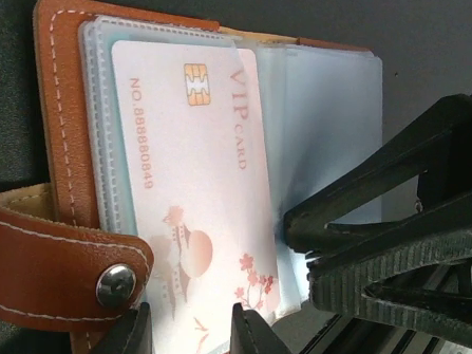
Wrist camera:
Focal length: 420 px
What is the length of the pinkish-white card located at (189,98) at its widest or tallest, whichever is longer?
8.7 centimetres
